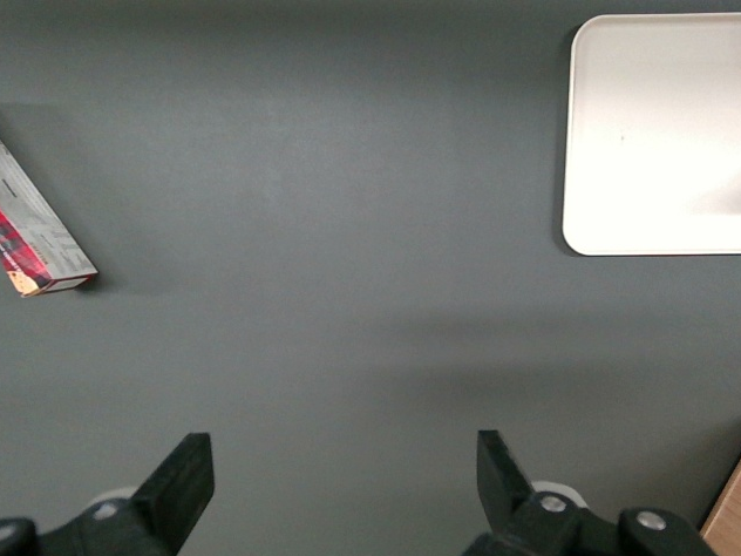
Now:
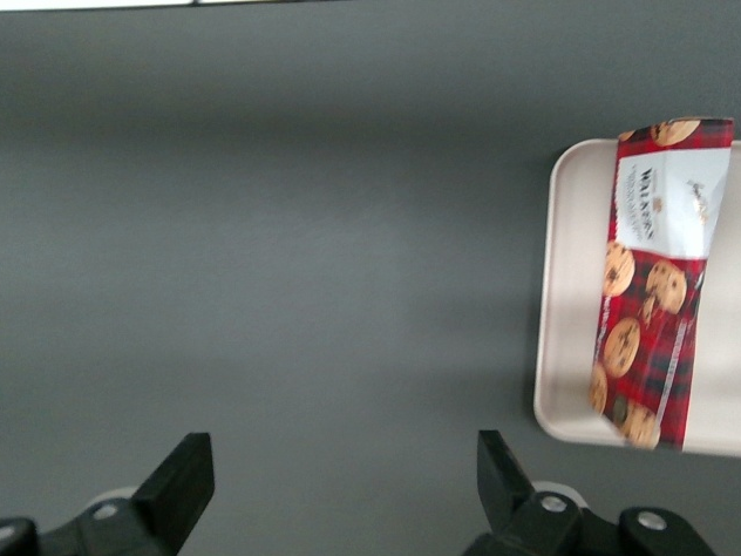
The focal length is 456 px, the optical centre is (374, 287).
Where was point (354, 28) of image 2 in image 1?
out of view
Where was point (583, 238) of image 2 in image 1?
[595, 97]
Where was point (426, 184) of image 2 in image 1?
[472, 58]
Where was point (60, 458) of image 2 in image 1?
[151, 323]
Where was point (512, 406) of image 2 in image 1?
[544, 238]
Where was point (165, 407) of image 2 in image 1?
[251, 267]
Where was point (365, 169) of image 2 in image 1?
[421, 46]
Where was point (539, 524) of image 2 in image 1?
on the gripper
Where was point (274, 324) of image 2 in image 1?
[348, 184]
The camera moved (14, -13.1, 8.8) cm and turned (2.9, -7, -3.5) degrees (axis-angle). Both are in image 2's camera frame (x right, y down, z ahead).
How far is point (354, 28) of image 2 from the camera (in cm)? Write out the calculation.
Match in image 1: out of view, so can't triangulate
Depth ≈ 41.6 cm
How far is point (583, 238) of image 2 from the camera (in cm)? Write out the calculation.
Match in image 1: (595, 97)
Lens distortion: small
With the camera's turn undone = (595, 97) rotated by (-2.9, 7, 3.5) degrees = (675, 127)
Parallax in y = 127 - 238 = -111 px
Pixels from centre = 127 - 287 = -160 px
Depth = (focal length · move down - pixels from centre · move ahead) / parallax = (456 · (-13.1) - (-160) · 8.8) / (-111) = (-5973.6 - (-1408)) / (-111) = -4565.6 / (-111) = 41.1 cm
